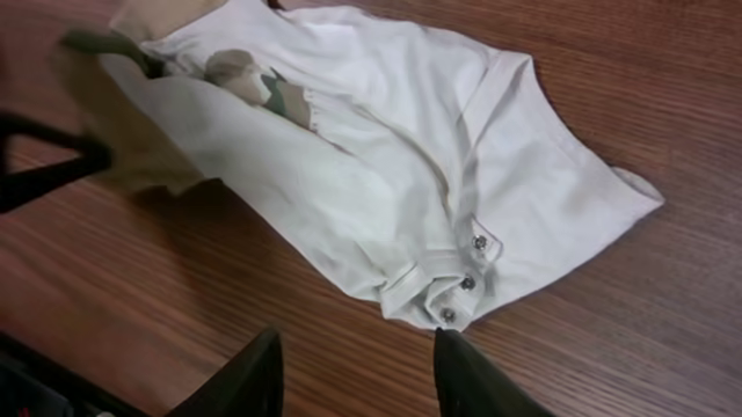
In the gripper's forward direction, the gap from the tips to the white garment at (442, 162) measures 0.16 m.
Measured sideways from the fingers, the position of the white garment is 0.05 m to the right.
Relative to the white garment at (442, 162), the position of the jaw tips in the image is lower.
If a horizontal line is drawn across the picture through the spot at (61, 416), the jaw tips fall above it.
